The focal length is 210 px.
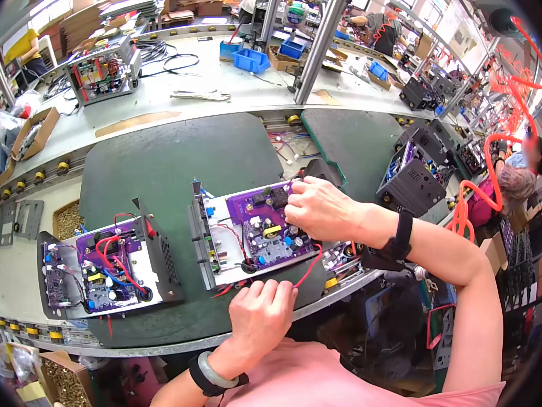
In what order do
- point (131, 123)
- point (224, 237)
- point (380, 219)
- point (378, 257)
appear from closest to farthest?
point (380, 219)
point (378, 257)
point (224, 237)
point (131, 123)

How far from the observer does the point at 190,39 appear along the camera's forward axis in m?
1.031

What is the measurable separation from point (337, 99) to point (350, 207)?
746 millimetres

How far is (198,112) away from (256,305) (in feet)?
1.991

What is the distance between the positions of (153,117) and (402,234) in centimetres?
72.3

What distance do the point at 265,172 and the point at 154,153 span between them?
0.316 metres

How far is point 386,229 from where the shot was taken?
0.234 metres

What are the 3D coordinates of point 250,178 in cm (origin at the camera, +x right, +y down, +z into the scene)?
(-5.3, -6.5, 53.4)

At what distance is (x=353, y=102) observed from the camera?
2.765 ft

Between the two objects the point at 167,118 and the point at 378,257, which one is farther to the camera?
the point at 167,118

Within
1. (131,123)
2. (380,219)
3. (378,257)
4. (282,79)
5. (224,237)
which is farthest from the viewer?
(282,79)

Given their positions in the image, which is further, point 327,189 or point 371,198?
point 371,198

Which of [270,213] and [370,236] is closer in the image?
[370,236]

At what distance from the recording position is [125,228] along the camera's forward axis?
276 millimetres

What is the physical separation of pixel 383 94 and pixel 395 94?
203 mm

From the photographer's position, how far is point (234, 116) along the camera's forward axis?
626mm

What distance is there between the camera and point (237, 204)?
1.131ft

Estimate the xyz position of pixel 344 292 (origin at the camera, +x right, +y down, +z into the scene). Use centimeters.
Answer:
(18.3, 21.9, 45.5)

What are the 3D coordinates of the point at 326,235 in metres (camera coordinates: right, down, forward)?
(0.076, 0.044, 0.274)

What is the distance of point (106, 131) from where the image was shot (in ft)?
1.630

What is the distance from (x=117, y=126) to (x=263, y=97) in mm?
538

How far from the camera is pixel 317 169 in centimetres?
36.1

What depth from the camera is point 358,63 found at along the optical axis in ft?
3.529
